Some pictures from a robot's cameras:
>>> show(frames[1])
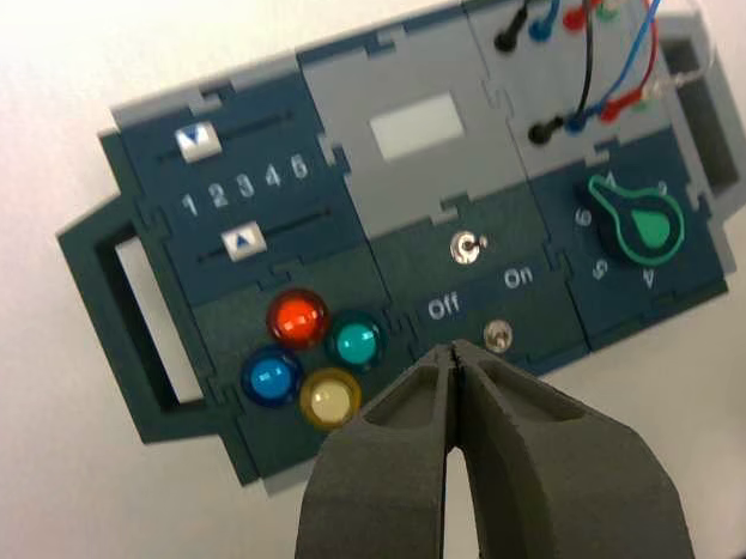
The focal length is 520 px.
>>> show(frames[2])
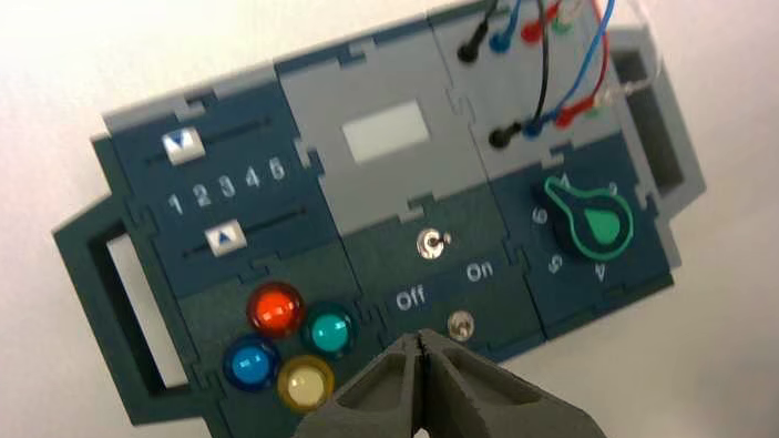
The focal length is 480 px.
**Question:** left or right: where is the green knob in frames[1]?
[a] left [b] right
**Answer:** [b] right

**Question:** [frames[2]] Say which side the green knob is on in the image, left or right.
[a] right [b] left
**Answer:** [a] right

